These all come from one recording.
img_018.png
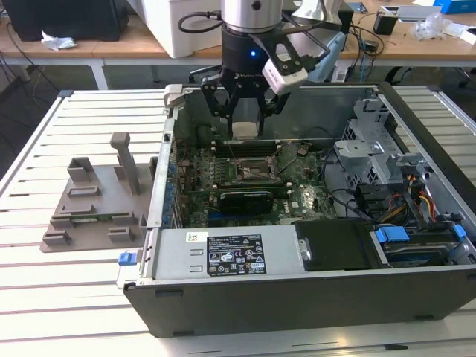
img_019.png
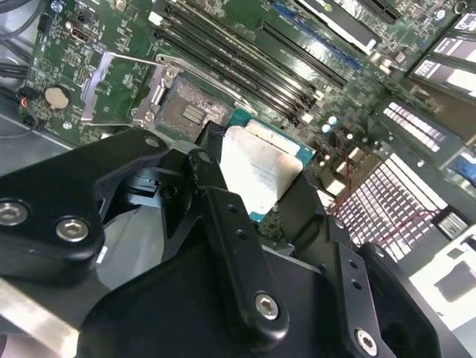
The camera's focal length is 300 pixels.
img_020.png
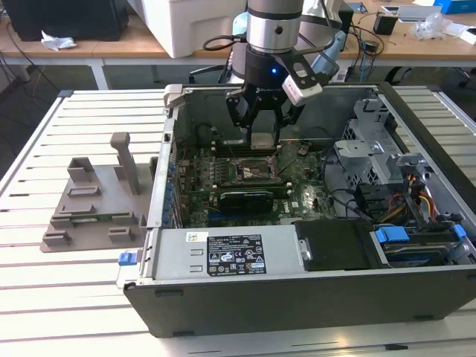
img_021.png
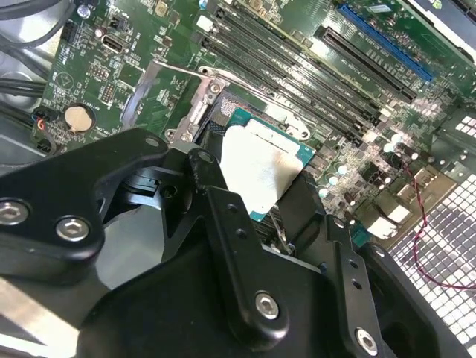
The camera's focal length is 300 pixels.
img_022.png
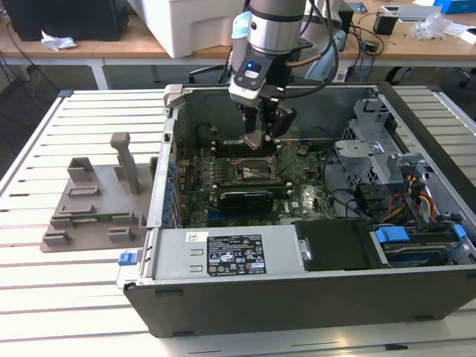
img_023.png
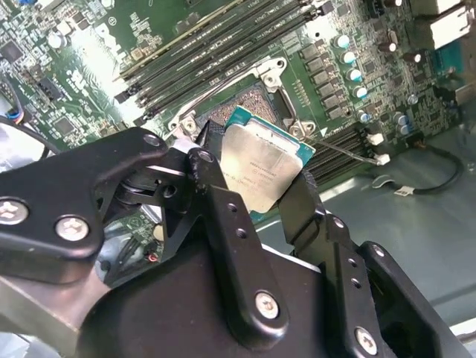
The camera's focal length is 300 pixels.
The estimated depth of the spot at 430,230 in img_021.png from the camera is 27 cm.
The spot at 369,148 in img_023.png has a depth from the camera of 25 cm.
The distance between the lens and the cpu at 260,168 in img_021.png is 15 cm.
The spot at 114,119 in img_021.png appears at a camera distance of 23 cm.
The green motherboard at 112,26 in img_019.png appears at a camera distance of 24 cm.
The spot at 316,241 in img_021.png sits 12 cm from the camera.
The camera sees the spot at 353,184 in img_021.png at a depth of 27 cm.
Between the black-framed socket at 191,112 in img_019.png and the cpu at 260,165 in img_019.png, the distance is 15 cm.
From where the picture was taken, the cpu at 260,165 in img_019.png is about 15 cm away.
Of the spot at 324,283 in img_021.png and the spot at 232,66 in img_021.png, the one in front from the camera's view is the spot at 324,283 in img_021.png.
